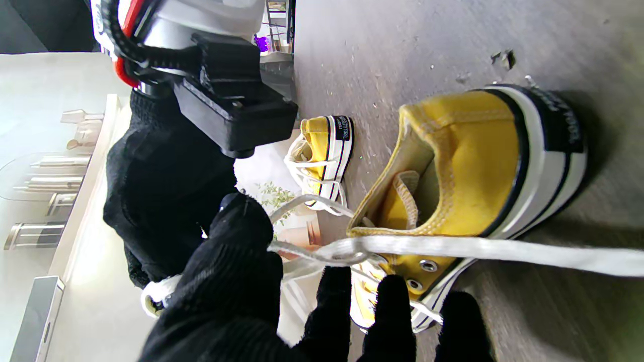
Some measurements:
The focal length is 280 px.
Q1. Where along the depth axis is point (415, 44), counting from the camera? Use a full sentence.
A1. Seen from the camera, point (415, 44) lies at a depth of 20 cm.

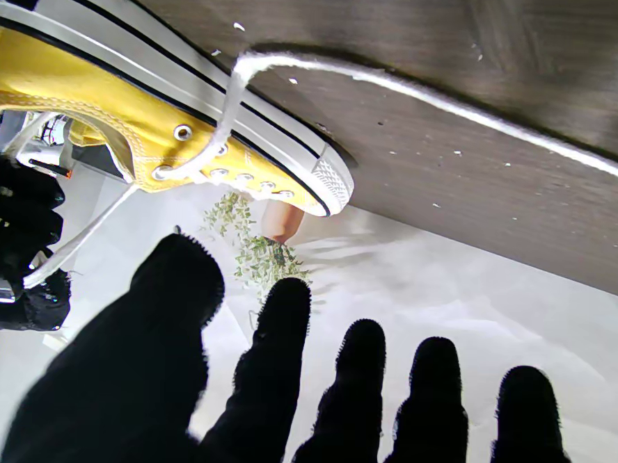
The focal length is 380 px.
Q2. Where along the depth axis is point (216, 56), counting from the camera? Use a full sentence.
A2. Seen from the camera, point (216, 56) lies at a depth of 20 cm.

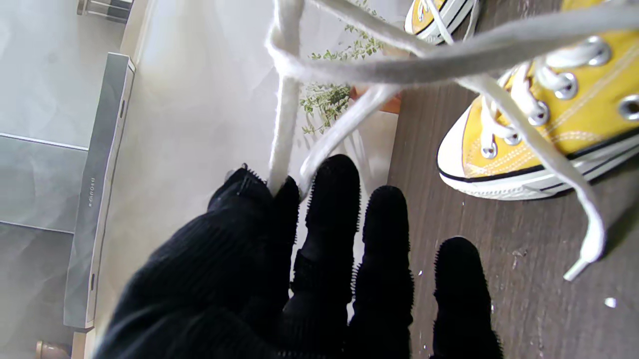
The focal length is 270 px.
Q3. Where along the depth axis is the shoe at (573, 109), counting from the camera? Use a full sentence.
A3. Seen from the camera, the shoe at (573, 109) lies at a depth of 11 cm.

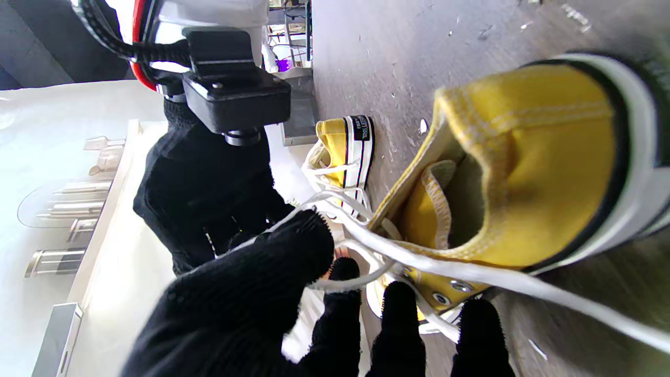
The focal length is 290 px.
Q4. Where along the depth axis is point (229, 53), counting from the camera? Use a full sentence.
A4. Seen from the camera, point (229, 53) lies at a depth of 11 cm.

